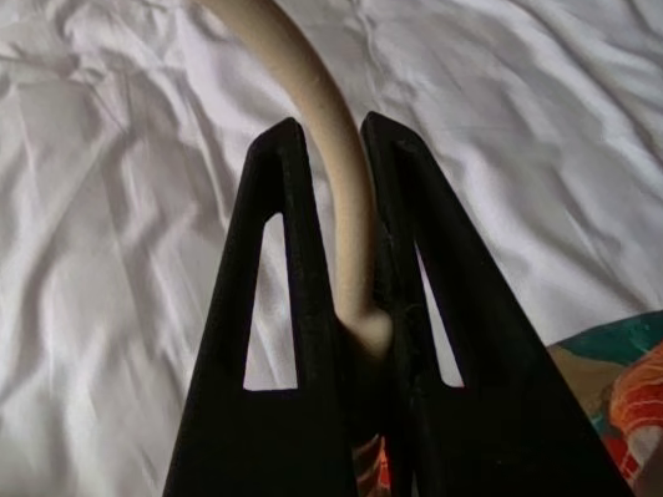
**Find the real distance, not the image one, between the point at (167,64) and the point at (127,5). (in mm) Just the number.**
59

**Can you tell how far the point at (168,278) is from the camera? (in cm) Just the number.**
44.1

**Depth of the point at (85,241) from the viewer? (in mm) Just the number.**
446

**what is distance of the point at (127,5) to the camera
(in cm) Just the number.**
53.2

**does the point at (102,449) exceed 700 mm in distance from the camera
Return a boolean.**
False

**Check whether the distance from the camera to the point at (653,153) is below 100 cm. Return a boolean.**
True

